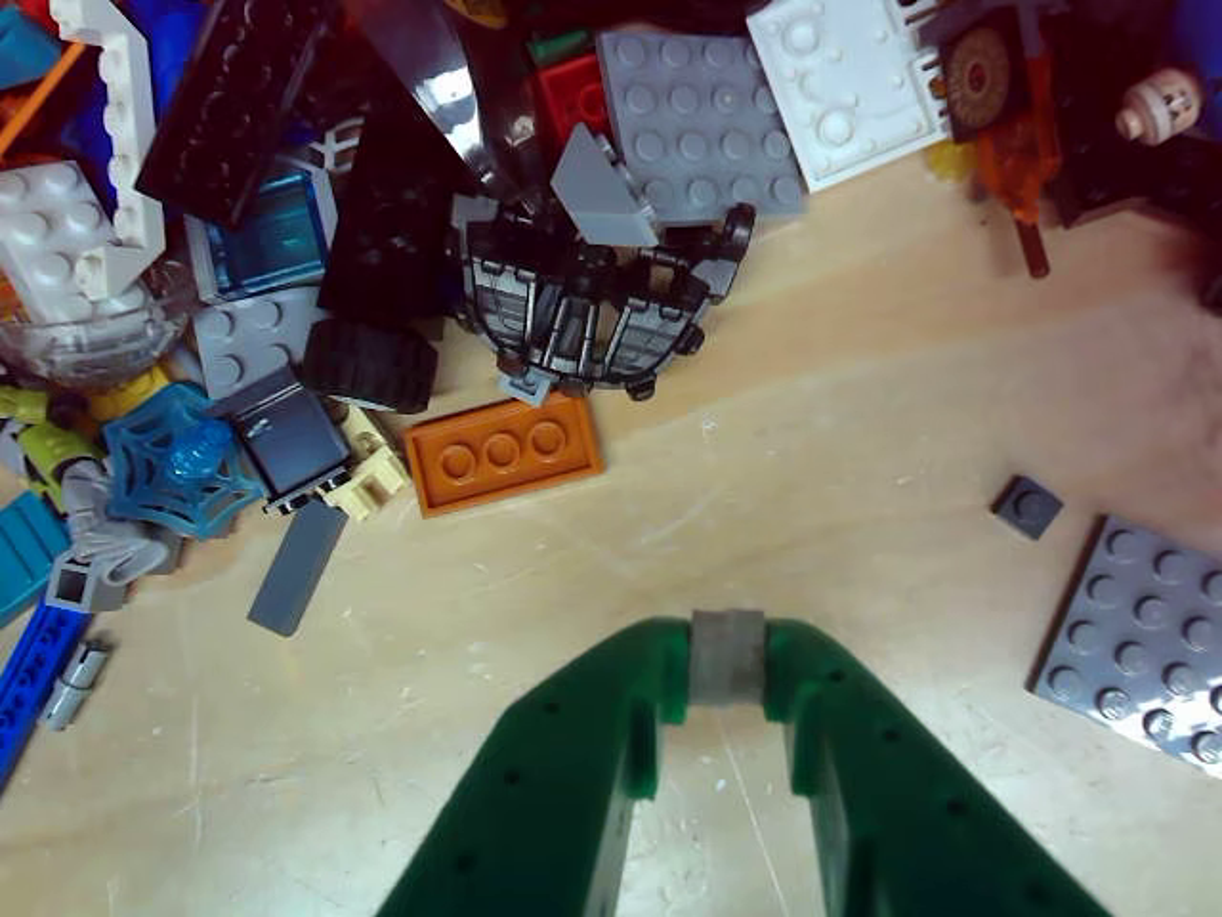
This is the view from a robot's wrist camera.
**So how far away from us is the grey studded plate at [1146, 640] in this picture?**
roughly 5.3 inches

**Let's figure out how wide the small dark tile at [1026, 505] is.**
roughly 0.5 inches

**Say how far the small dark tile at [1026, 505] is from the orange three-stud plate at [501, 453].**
roughly 4.4 inches

